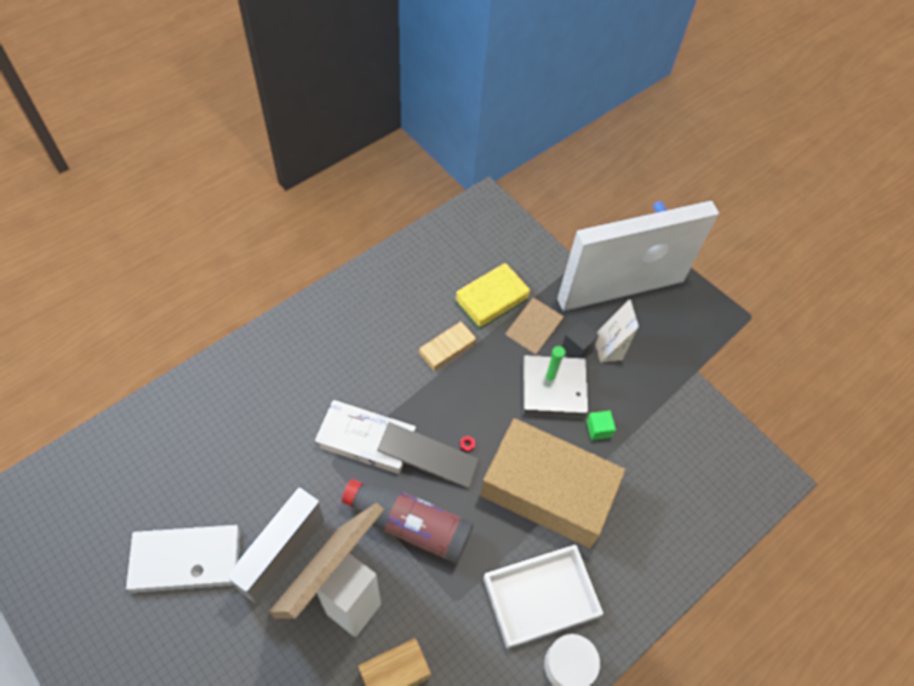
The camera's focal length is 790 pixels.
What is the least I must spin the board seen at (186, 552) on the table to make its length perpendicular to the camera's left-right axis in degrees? 80 degrees.
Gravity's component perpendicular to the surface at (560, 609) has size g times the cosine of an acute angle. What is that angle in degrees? 0 degrees.
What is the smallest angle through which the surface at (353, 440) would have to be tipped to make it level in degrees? 0 degrees.
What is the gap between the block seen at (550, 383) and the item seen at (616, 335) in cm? 3 centimetres.
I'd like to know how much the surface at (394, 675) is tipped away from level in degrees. 0 degrees.
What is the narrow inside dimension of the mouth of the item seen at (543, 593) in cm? 7 centimetres.
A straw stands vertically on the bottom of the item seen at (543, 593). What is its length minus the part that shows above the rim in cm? 2 centimetres.
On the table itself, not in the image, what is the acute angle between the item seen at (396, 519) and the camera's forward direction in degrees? 71 degrees.
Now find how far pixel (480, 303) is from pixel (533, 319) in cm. 8 centimetres.
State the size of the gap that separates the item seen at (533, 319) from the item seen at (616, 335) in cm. 5 centimetres.
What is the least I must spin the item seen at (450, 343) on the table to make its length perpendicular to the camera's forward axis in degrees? 38 degrees.
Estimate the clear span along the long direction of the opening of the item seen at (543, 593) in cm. 11 centimetres.
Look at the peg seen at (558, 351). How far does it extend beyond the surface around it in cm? 6 centimetres.
